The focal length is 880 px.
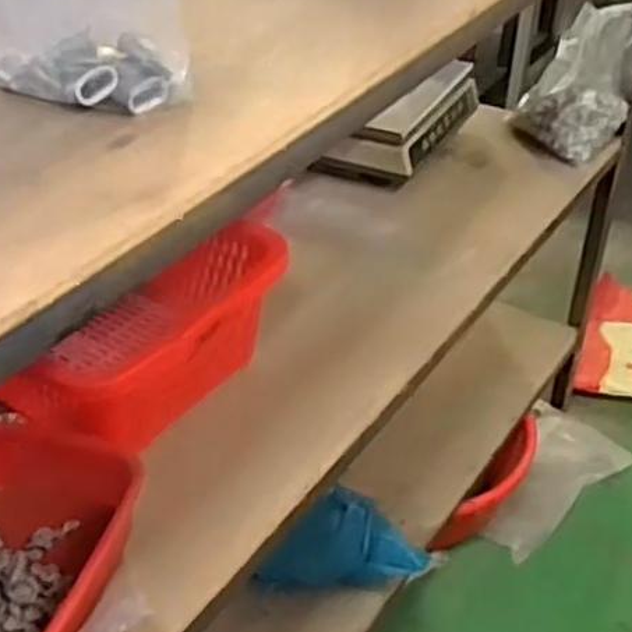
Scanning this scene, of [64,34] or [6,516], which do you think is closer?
[64,34]

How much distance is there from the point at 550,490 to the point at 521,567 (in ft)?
0.736

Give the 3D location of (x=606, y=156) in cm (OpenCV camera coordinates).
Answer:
(44.0, -23.8, 143.1)

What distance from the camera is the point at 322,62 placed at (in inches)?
29.68

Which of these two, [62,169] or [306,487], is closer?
[62,169]

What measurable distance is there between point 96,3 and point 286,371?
465mm

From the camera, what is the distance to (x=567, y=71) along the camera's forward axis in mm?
1440

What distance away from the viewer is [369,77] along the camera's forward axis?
725 mm

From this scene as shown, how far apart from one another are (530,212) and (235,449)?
2.050ft

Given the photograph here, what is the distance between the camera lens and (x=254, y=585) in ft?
3.876

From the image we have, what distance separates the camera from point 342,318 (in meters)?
1.095

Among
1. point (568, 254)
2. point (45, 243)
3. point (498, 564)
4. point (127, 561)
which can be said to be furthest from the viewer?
point (568, 254)

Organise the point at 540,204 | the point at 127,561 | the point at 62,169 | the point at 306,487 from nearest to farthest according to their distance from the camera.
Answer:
the point at 62,169
the point at 127,561
the point at 306,487
the point at 540,204

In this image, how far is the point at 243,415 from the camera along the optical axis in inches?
36.52

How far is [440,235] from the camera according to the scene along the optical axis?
1257mm

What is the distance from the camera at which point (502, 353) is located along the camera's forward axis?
1.548m

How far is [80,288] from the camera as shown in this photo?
0.498 metres

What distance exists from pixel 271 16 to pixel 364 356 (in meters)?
0.389

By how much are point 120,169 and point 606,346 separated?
154.4 centimetres

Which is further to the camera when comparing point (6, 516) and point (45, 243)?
point (6, 516)

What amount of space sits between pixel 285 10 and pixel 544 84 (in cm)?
70.5

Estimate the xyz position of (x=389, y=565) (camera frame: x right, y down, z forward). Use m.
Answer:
(0.099, 0.338, 1.170)

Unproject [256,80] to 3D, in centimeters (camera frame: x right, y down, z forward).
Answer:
(-4.9, -18.5, 72.1)
